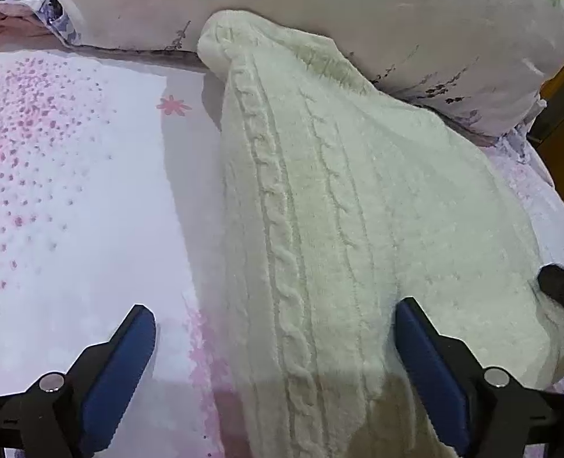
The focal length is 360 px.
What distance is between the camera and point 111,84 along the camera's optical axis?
0.181 meters

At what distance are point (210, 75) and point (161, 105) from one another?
50 millimetres

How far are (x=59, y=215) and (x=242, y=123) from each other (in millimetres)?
83

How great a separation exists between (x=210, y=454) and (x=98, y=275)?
75 millimetres

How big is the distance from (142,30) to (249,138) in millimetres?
138

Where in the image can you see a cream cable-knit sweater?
(352, 253)

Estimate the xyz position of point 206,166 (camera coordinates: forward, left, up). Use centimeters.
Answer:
(17.3, 3.7, 3.1)

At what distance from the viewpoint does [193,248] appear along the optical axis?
0.472 feet

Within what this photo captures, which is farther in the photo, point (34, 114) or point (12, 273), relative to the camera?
point (34, 114)

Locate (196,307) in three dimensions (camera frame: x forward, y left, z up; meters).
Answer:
(0.130, 0.032, -0.030)

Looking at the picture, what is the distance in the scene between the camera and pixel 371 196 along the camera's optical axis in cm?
12.5

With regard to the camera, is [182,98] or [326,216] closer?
[326,216]

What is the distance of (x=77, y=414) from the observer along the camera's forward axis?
62mm

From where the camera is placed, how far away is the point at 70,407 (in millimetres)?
64

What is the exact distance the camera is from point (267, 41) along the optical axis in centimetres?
16.7

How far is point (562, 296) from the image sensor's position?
6.22 inches

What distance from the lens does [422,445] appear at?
0.089 m

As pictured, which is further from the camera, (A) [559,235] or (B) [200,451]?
(A) [559,235]
